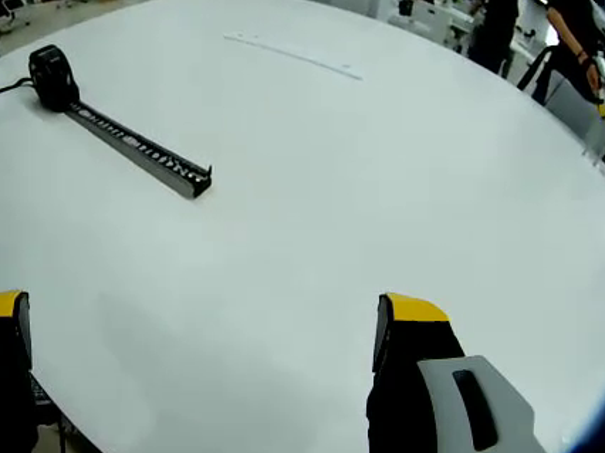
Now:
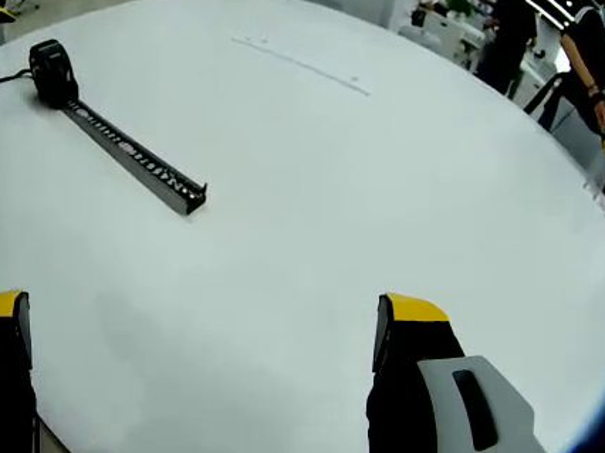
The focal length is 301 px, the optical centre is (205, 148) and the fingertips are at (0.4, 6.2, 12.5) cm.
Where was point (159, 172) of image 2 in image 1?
[164, 160]
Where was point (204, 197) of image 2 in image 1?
[210, 180]
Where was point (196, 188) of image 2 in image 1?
[202, 171]
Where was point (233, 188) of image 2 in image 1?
[236, 173]
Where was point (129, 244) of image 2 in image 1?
[139, 231]
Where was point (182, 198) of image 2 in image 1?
[188, 182]
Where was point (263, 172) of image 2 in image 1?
[264, 156]
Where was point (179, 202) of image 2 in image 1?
[186, 186]
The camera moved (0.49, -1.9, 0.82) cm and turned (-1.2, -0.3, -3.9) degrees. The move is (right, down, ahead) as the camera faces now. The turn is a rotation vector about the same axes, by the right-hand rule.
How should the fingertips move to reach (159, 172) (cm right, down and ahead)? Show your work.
In image 1: (164, 160)
Lens distortion: small
Corrected for the turn = (164, 160) rotated by (1.2, 0.3, 3.9) degrees = (165, 151)
Disparity in y = 151 - 172 = -21 px
Pixels from centre = 151 - 148 = 3 px
Depth = (focal length × move down - pixels from centre × move ahead) / disparity = (301 × (-1.9) - 3 × 0.82) / (-21) = (-571.9 - 2.46) / (-21) = -574.36 / (-21) = 27.4 cm
Right of the camera = (x - centre x) × depth / focal length = (159 - 205) × 27.4 / 301 = -4.2 cm
Down from the camera = (y - centre y) × depth / focal length = (172 - 148) × 27.4 / 301 = 2.2 cm
From the fingertips = (right, down, depth) - fingertips = (-4.2, 2.2, 27.4) - (0.4, 6.2, 12.5) = (-4.6, -4.0, 14.9) cm
Between the fingers? no
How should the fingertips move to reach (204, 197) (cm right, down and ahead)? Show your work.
In image 1: (210, 180)
Lens distortion: small
Corrected for the turn = (210, 180) rotated by (1.2, 0.3, 3.9) degrees = (210, 174)
Disparity in y = 174 - 197 = -23 px
Pixels from centre = 174 - 148 = 26 px
Depth = (focal length × move down - pixels from centre × move ahead) / disparity = (301 × (-1.9) - 26 × 0.82) / (-23) = (-571.9 - 21.32) / (-23) = -593.22 / (-23) = 25.8 cm
Right of the camera = (x - centre x) × depth / focal length = (204 - 205) × 25.8 / 301 = -0.1 cm
Down from the camera = (y - centre y) × depth / focal length = (197 - 148) × 25.8 / 301 = 4.2 cm
From the fingertips = (right, down, depth) - fingertips = (-0.1, 4.2, 25.8) - (0.4, 6.2, 12.5) = (-0.5, -2.0, 13.3) cm
Between the fingers? no
